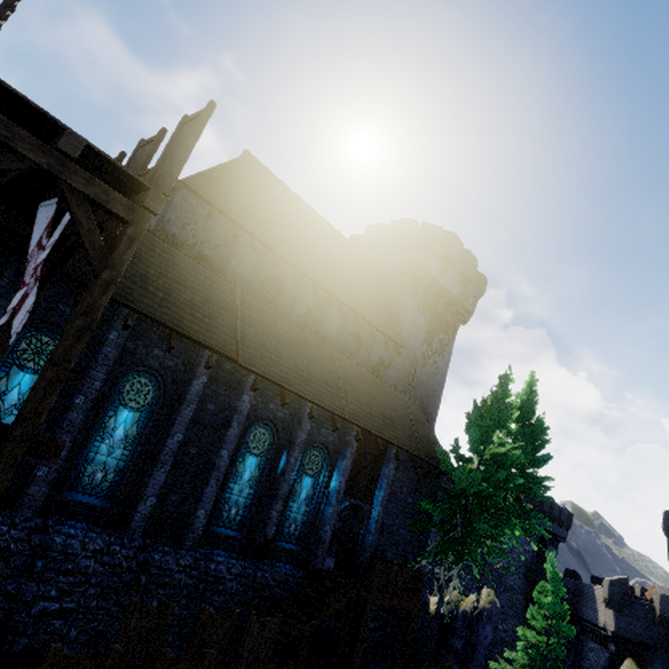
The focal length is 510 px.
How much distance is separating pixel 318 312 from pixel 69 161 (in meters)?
17.9

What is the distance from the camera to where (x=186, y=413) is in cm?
1695

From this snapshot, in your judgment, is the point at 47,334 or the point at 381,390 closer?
the point at 47,334

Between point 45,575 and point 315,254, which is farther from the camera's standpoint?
point 315,254

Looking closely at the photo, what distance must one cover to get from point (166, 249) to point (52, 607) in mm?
10786

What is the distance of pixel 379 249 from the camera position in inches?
1347

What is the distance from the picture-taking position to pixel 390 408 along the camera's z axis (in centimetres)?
2590

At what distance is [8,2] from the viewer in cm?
749

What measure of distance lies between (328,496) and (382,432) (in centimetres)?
392

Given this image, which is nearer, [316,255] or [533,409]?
[316,255]

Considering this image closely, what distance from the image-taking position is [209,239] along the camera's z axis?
21.4m

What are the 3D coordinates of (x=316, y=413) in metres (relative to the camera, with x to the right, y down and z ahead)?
(-0.65, 3.19, 21.50)

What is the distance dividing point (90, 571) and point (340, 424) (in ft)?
34.8

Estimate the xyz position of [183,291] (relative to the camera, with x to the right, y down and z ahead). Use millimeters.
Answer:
(-5063, -1513, 17867)

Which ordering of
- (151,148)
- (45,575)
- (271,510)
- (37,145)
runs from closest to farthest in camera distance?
(37,145) → (151,148) → (45,575) → (271,510)

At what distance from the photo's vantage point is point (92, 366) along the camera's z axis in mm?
15087

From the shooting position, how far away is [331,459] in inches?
863

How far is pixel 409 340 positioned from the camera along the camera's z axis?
31044mm

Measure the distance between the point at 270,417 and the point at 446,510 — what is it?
370 inches

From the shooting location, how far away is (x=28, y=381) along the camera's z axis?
14338 millimetres

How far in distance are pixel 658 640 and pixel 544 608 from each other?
6909 mm

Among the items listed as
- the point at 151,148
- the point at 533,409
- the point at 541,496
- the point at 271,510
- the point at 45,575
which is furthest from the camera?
the point at 533,409

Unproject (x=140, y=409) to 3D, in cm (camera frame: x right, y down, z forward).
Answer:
(-588, 227, 1643)
